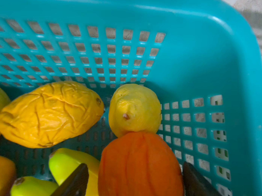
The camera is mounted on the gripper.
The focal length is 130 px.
Question: Would you say the spot at pixel (90, 92) lies more than 30 centimetres from where the camera is?
Answer: no

Question: The teal basket near (222, 45) is less than 10 centimetres from camera, true?
Answer: yes

Question: How far is the orange near (139, 172) from me, looking through this camera? Round it. Reply in plain English.
Answer: Its depth is about 7 centimetres.

Question: Where along the depth axis is the spot at pixel (199, 43), counting from the camera? Round it. Reply in plain English.
Answer: 8 centimetres.

Question: Calculate the distance from the teal basket near (222, 45) to the orange near (139, 172). Round it. Reply in plain English.
Answer: My estimate is 8 centimetres.

Question: So which is further, the spot at pixel (66, 110) or the spot at pixel (3, 145)? Reply in plain English.
Answer: The spot at pixel (3, 145) sits farther back.

Question: Compare the depth of the spot at pixel (155, 189) and the spot at pixel (48, 78); which is closer to the camera? Reply in plain English.
Answer: the spot at pixel (155, 189)

